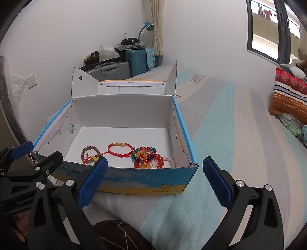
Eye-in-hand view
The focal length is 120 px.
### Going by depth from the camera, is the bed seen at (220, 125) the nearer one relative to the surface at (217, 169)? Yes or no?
No.

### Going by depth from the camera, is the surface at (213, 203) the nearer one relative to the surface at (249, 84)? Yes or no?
Yes.

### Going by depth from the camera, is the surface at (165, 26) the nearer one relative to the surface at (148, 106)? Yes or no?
No.

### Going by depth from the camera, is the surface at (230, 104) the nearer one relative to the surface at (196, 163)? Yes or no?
No.

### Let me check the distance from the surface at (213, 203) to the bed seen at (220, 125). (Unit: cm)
32.6 cm.

